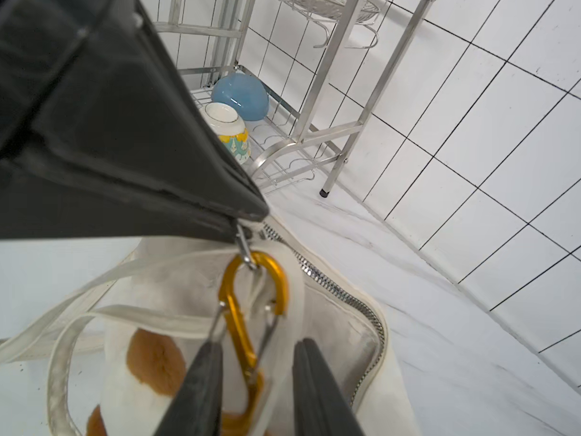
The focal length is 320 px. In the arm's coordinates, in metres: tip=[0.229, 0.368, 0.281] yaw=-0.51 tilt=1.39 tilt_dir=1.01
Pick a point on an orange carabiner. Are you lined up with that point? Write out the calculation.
Orange carabiner: at (231, 422)
Where the gripper would land if it went straight down: (260, 358)
Offset right in the picture ≈ -0.005 m
Offset up in the picture ≈ -0.012 m
Picture right, in the arm's axes = (cos(yaw), sin(yaw)) = (cos(-0.51), sin(-0.51)) = (0.873, -0.488)
Picture up, in the arm's axes = (-sin(yaw), cos(yaw)) = (0.488, 0.873)
Move = offset right * picture right + offset up * picture up = -0.005 * (0.873, -0.488) + (-0.012) * (0.488, 0.873) = (-0.010, -0.008) m
New position = tip + move = (0.229, 0.368) + (-0.010, -0.008) = (0.219, 0.360) m
Length of the move = sqrt((-0.010)^2 + (-0.008)^2) = 0.013 m
Lined up (within 0.02 m)? 0.013 < 0.02, so yes
